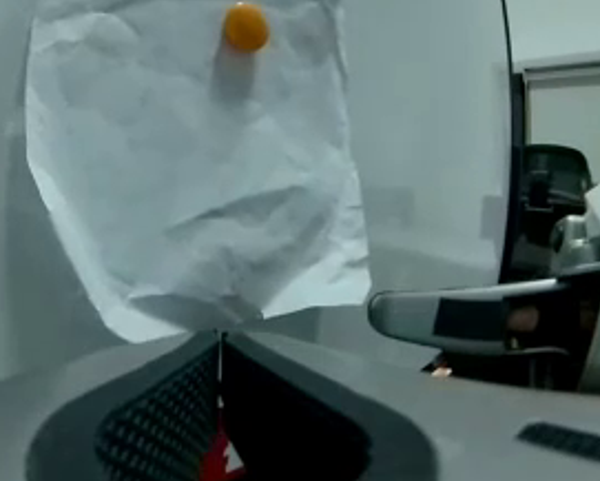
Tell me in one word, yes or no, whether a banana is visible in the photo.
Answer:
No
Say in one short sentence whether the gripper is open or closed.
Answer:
The gripper looks closed, with its fingertips together.
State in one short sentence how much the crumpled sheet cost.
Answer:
I can't tell the sheet's cost from a photo.
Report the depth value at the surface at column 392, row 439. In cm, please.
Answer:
5.9 cm
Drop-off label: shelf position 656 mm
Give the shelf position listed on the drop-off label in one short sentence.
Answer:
The shelf position is 656 mm.
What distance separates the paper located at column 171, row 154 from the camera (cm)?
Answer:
15.4 cm
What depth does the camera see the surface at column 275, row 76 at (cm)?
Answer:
19.1 cm
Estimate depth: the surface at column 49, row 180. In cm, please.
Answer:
11.4 cm
